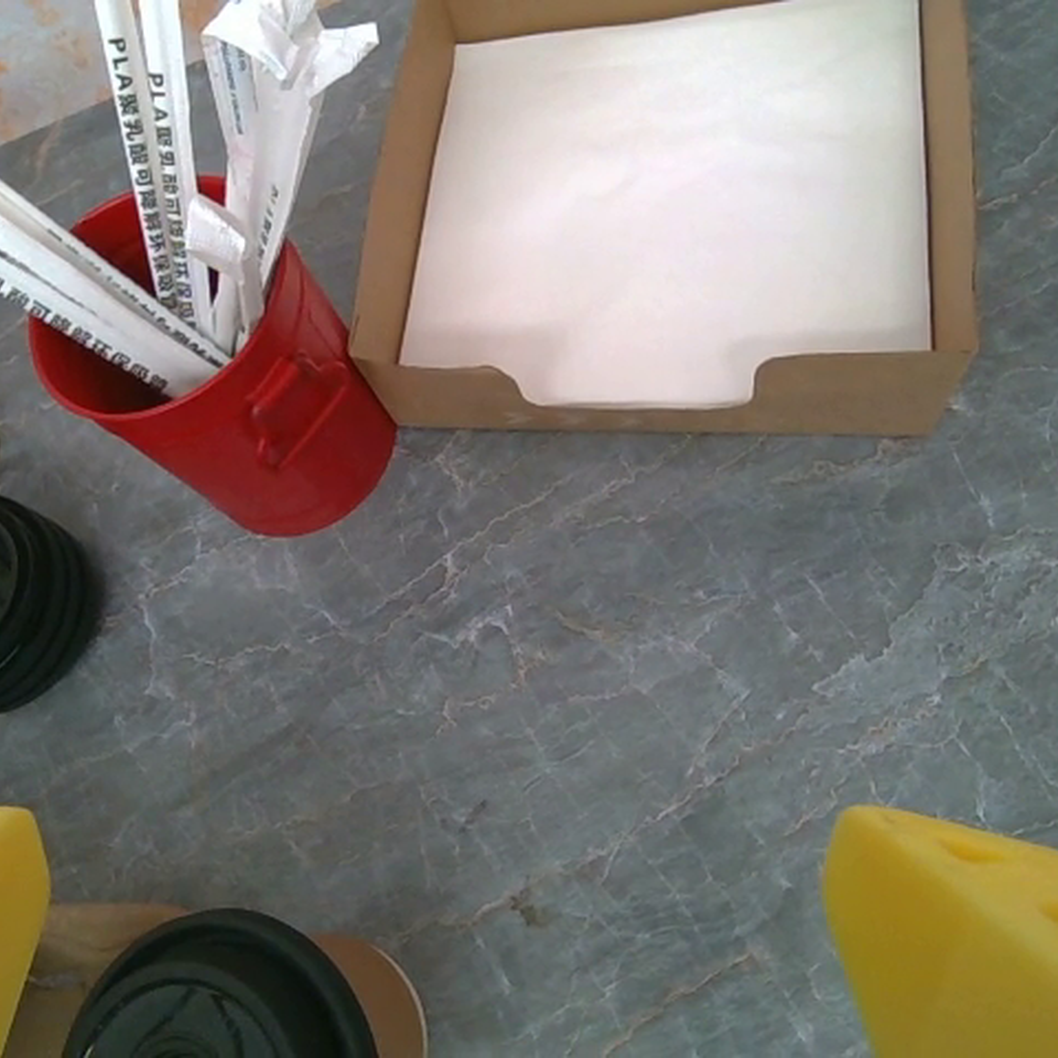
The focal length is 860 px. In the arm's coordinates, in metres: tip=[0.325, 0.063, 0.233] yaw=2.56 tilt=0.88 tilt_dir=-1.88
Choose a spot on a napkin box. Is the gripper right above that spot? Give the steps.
Napkin box: at (884, 395)
Where the gripper would land: (637, 859)
Offset right in the image ≈ 0.096 m
Offset up in the image ≈ 0.141 m
Image right, in the arm's axes = (cos(yaw), sin(yaw)) = (cos(2.56), sin(2.56)) = (-0.836, 0.549)
Image up, in the arm's axes = (-sin(yaw), cos(yaw)) = (-0.549, -0.836)
Move = offset right * image right + offset up * image up = 0.096 * (-0.836, 0.549) + 0.141 * (-0.549, -0.836) = (-0.158, -0.065) m
Goal = tip + move = (0.325, 0.063) + (-0.158, -0.065) = (0.167, -0.002) m
Distance to move = sqrt((-0.158)^2 + (-0.065)^2) = 0.171 m
Lined up (within 0.02 m)? 0.171 >= 0.02, so no
